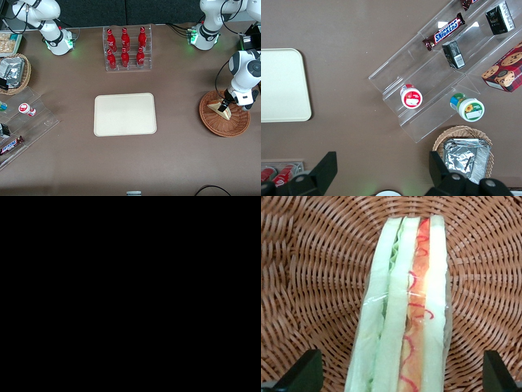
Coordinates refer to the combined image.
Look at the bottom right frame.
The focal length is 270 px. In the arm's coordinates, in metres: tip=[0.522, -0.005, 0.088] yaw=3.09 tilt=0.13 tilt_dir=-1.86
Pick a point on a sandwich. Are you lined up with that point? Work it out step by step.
Sandwich: pixel (405, 333)
Where the gripper would land: (404, 354)
Offset right in the image ≈ 0.001 m
Offset up in the image ≈ 0.015 m
Image right, in the arm's axes = (cos(yaw), sin(yaw)) = (cos(3.09), sin(3.09)) = (-0.999, 0.052)
Image up, in the arm's axes = (-sin(yaw), cos(yaw)) = (-0.052, -0.999)
Move = offset right * image right + offset up * image up = 0.001 * (-0.999, 0.052) + 0.015 * (-0.052, -0.999) = (-0.002, -0.015) m
Goal = tip + move = (0.522, -0.005) + (-0.002, -0.015) = (0.520, -0.020) m
Distance to move = sqrt((-0.002)^2 + (-0.015)^2) = 0.015 m
Lined up (within 0.02 m)? 0.015 < 0.02, so yes
